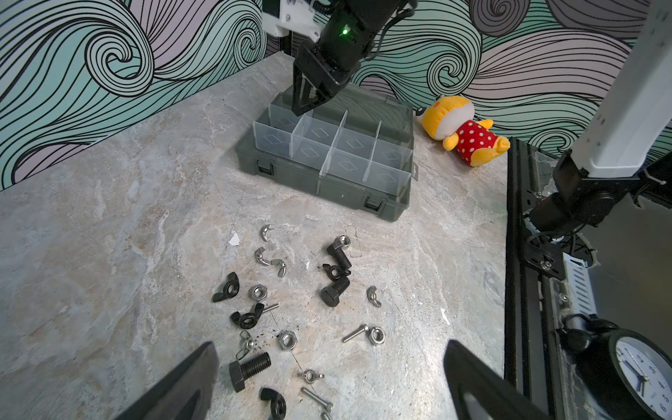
<question>Going to the black bolt located at (241, 372) after the thin silver screw located at (362, 328), would the gripper head left or right?</question>
<answer>left</answer>
<question>Which of the gripper's sides, left or right, faces the black bolt located at (241, 372) from the wrist camera's view?</question>
<answer>left</answer>
